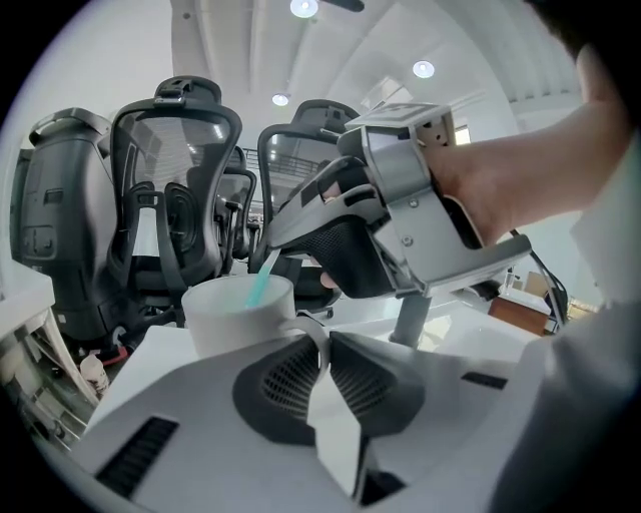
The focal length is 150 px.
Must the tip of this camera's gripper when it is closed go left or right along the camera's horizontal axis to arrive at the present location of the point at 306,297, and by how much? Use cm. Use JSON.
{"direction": "left", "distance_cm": 7.1}

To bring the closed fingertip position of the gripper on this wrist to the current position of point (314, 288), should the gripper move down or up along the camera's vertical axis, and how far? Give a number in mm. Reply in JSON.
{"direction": "down", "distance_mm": 64}

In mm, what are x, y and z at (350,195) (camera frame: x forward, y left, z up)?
(98, -19, 43)

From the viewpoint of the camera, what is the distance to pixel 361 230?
119mm

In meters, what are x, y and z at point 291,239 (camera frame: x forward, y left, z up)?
(0.131, 0.027, 0.017)

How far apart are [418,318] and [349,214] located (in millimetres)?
178

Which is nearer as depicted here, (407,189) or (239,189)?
(407,189)

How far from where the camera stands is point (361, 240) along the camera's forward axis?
0.121 metres

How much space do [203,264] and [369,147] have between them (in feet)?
1.996

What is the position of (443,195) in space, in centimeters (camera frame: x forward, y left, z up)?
(7.4, -7.4, 3.9)

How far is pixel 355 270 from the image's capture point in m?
0.128

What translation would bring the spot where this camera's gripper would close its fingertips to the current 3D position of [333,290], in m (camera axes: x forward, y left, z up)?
(0.490, -0.036, -0.073)

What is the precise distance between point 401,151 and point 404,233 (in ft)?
0.146

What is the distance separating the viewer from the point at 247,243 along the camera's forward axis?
1.073 metres

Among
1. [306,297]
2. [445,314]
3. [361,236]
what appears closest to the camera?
[361,236]

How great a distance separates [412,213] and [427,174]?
2.4 centimetres

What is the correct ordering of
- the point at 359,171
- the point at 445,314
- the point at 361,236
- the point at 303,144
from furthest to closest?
the point at 303,144
the point at 445,314
the point at 361,236
the point at 359,171

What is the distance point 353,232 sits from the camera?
120 mm

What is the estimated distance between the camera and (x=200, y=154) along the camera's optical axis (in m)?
0.375

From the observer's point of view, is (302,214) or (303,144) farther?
(303,144)

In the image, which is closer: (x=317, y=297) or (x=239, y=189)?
(x=317, y=297)

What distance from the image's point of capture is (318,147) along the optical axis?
0.489 meters

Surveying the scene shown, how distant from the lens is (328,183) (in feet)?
0.339

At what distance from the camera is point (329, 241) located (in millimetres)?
129

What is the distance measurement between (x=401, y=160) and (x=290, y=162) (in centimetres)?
55.7

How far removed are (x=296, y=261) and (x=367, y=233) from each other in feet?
1.466

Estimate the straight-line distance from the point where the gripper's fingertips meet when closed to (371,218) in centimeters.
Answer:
9.0
